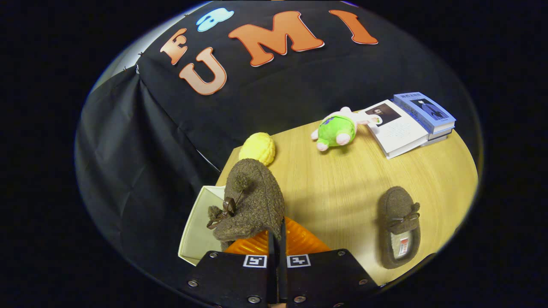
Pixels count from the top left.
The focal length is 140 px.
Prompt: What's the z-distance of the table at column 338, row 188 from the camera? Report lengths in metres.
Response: 0.353 m.

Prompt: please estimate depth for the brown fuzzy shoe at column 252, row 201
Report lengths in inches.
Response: 5.1 in.

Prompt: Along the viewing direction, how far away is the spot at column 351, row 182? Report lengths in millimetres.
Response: 345 mm.

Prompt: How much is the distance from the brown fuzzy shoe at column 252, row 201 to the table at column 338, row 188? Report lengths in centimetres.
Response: 29.6 cm.

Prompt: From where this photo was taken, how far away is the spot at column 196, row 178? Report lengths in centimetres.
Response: 85.4 cm.

